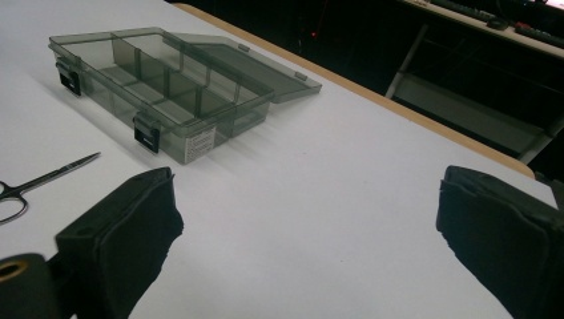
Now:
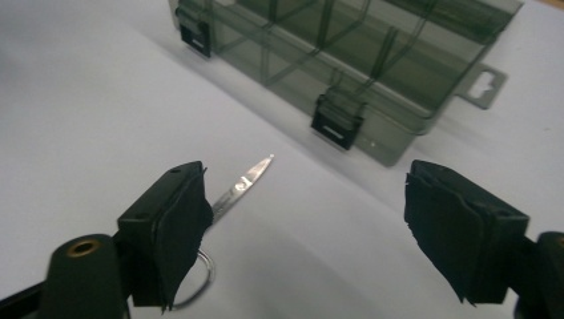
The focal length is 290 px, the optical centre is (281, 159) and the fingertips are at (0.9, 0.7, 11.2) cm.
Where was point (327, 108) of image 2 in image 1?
[138, 124]
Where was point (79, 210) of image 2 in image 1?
out of view
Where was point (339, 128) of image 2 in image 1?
[149, 137]
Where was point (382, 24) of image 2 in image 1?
[221, 86]
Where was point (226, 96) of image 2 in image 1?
[84, 119]
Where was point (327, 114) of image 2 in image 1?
[140, 129]
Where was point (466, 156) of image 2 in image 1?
[242, 162]
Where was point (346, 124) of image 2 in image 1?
[148, 133]
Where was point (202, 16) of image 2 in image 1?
[73, 68]
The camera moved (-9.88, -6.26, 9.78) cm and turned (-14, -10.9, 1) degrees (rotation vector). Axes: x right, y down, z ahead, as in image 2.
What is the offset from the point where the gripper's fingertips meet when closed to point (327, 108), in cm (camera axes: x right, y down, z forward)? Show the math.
Match in image 1: (138, 124)
Lens distortion: small
Corrected for the turn = (138, 124) rotated by (14, 10.9, -1) degrees = (194, 56)
Disparity in x = 194 - 327 = -133 px
Pixels from centre = 194 - 281 = -87 px
Depth = (focal length · move right - pixels from centre · move ahead) / disparity = (290 · (-9.88) - (-87) · 9.78) / (-133) = (-2865.2 - (-850.86)) / (-133) = -2014.34 / (-133) = 15.1 cm
Right of the camera = (x - centre x) · depth / focal length = (327 - 281) · 15.1 / 290 = 2.4 cm
Down from the camera = (y - centre y) · depth / focal length = (108 - 159) · 15.1 / 290 = -2.7 cm
From the fingertips = (right, down, depth) - fingertips = (2.4, -2.7, 15.1) - (0.9, 0.7, 11.2) = (1.5, -3.4, 3.9) cm
Is that point where the fingertips would close? no
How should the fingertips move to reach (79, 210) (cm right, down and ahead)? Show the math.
Match in image 1: out of view, so can't triangulate
Estimated depth ≈ 13.3 cm
Right of the camera = (x - centre x) · depth / focal length = (79 - 281) · 13.3 / 290 = -9.3 cm
Down from the camera = (y - centre y) · depth / focal length = (210 - 159) · 13.3 / 290 = 2.3 cm
From the fingertips = (right, down, depth) - fingertips = (-9.3, 2.3, 13.3) - (0.9, 0.7, 11.2) = (-10.2, 1.6, 2.1) cm
Is that point where the fingertips would close? no
